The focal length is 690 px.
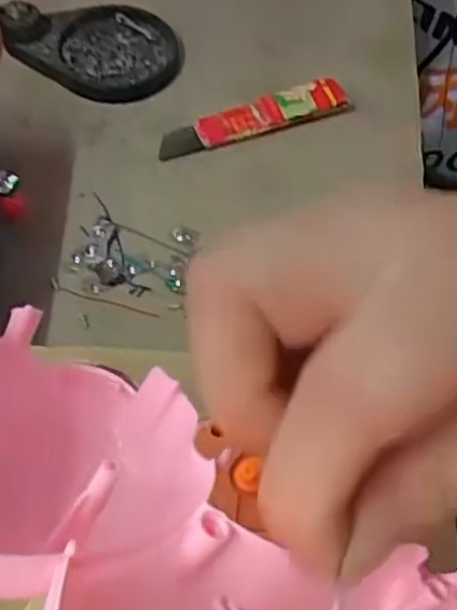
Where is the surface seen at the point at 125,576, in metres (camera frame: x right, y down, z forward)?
(-0.020, 0.053, 0.129)

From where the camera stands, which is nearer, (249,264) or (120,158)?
(249,264)

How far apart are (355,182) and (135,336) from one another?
5.84 inches

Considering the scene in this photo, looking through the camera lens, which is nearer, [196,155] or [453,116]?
[196,155]

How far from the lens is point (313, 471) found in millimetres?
110

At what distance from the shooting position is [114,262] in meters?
0.33

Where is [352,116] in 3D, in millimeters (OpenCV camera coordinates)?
(68, -101, 384)

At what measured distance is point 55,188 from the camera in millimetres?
352

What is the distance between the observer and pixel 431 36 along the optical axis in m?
0.73

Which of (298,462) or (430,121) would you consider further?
(430,121)

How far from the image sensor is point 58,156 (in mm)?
362

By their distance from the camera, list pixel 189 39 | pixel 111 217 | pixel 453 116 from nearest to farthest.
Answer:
pixel 111 217 → pixel 189 39 → pixel 453 116

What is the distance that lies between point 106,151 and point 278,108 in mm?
94

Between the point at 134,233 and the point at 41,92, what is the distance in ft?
0.38

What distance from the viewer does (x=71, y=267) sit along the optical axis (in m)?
0.33

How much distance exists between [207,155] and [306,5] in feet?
0.55

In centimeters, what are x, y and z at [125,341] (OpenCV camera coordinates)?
(-4.6, 1.7, 30.8)

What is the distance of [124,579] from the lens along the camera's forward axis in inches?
5.08

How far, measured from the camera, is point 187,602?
0.431 feet

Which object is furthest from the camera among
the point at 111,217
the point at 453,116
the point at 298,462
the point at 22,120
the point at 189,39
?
the point at 453,116

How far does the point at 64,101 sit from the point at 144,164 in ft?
0.21

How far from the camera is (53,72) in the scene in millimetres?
400

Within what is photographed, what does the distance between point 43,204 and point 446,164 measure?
0.61m
